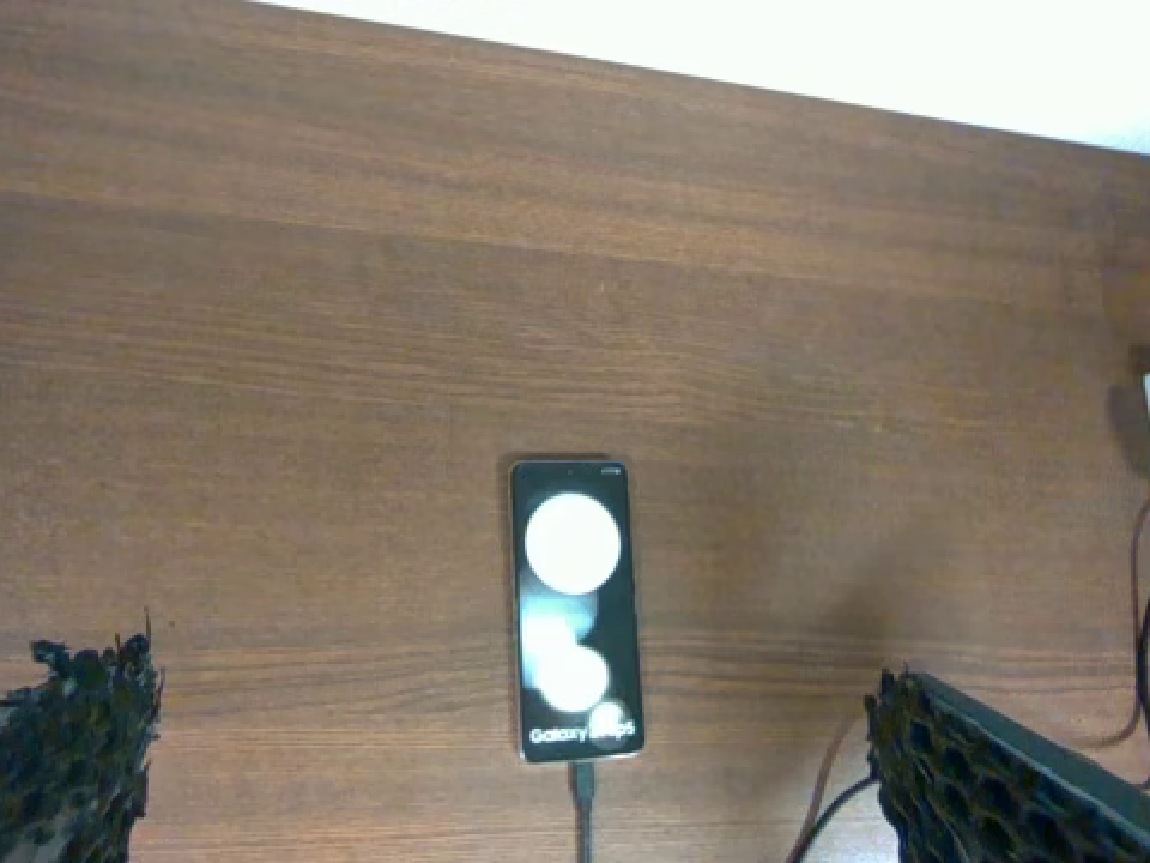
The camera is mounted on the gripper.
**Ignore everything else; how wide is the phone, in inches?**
2.8

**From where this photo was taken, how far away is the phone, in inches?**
17.7

